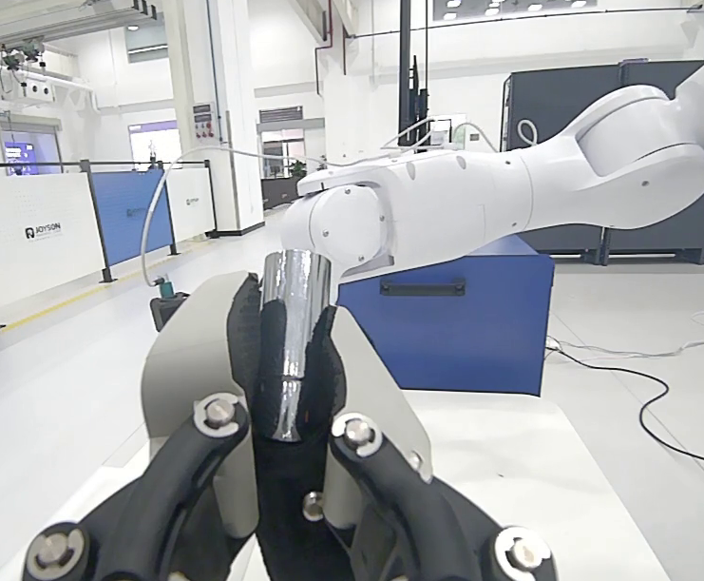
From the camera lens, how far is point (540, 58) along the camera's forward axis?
7.243 metres

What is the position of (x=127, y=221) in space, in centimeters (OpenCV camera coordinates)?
(-243.6, -76.7, 472.4)

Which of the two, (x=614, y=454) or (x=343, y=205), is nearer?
(x=343, y=205)

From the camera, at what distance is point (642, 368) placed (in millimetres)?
2260

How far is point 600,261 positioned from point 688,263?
2.324 ft

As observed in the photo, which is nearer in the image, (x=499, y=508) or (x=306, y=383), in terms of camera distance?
(x=306, y=383)

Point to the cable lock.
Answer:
(295, 340)

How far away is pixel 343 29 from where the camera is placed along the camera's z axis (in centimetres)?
824.1

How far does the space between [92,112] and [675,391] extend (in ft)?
25.175

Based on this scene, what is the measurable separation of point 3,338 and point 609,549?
358.6 centimetres

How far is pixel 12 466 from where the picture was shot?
1.469 m

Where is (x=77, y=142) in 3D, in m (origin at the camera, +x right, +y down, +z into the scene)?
(-4.208, -2.308, 6.571)

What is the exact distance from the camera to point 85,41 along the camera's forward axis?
6449mm

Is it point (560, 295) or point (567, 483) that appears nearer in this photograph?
point (567, 483)

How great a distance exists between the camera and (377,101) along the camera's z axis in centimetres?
832.8

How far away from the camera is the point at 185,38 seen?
17.602 feet

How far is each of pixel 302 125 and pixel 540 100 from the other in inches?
199.99

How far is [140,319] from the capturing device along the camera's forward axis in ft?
10.335
